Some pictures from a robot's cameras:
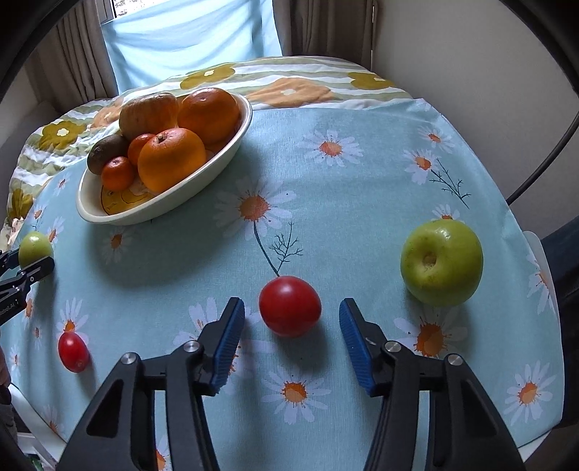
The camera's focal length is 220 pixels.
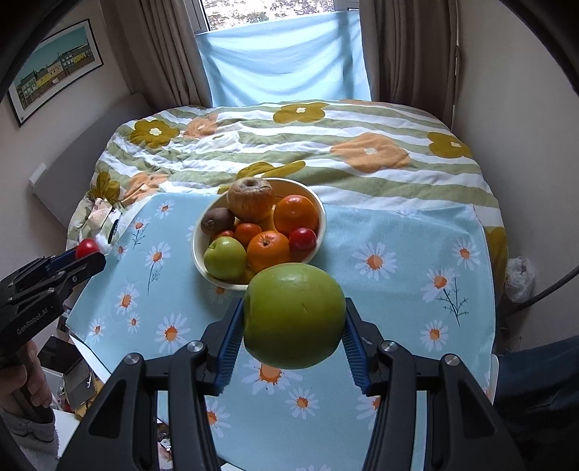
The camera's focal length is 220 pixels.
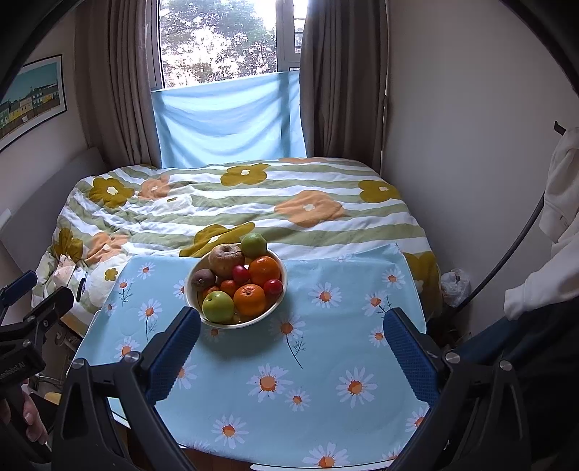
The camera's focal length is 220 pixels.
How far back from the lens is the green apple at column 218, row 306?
33.5 cm

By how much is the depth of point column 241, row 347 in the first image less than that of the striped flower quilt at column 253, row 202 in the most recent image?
87.3 cm

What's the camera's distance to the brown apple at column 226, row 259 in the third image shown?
40.0 cm

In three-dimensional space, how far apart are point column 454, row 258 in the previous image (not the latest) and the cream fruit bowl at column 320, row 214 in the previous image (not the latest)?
21.4 cm

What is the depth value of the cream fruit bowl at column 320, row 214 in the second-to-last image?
30.1 cm

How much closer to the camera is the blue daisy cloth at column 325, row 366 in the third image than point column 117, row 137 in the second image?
56.9 cm

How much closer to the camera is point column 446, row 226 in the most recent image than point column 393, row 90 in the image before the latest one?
17.9 cm

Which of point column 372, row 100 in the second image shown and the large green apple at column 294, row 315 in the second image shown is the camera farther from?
point column 372, row 100 in the second image shown

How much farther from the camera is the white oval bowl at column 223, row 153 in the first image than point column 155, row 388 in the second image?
8.2 cm

